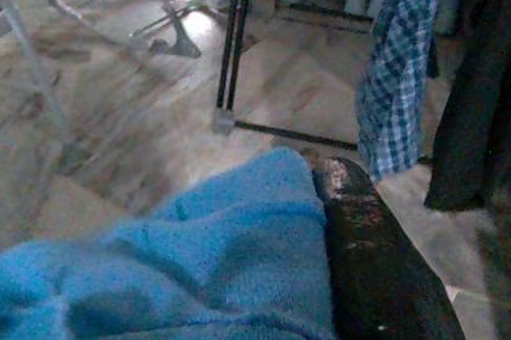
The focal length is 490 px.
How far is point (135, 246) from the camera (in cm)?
8.3
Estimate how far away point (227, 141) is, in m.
1.240
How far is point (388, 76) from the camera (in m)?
0.757
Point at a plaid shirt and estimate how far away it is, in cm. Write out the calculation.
Position in the image: (407, 26)
Edges: (376, 18), (434, 33)
Size in pixels = sqrt((434 - 376)**2 + (33 - 18)**2) = 60 px
Actual size ~ 9.1 cm
Distance = focal length * actual size / size in pixels = 490 * 9.1 / 60 = 74.3 cm
